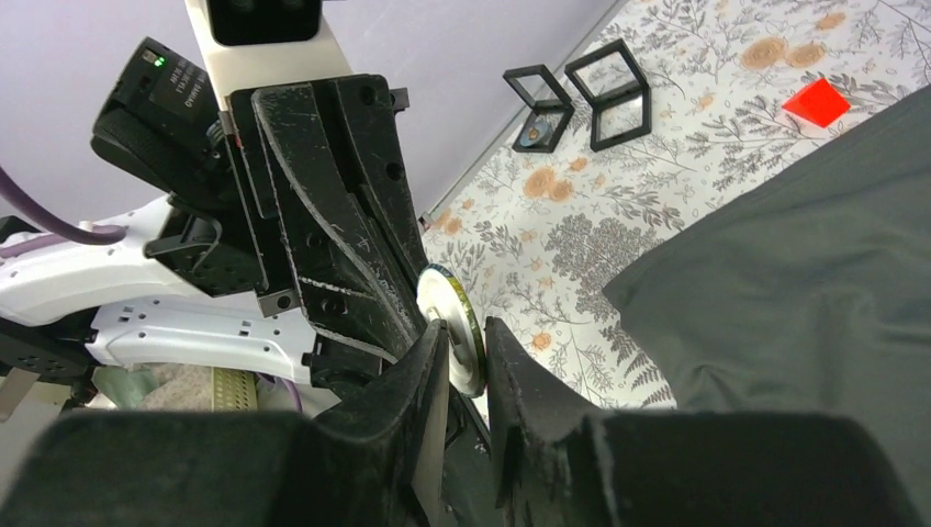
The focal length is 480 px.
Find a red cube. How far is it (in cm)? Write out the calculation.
Pixel: (816, 102)
Opposite edges: (800, 89), (832, 124)
Size in the image = √((832 - 800)² + (124 - 89)²) = 47 px
Physical size ≈ 4.0 cm
Depth = focal length × physical size / size in the image = 480 × 4.0 / 47 = 40.9 cm
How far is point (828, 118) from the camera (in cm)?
39.6
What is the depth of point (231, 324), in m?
0.448
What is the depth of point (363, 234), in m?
0.174
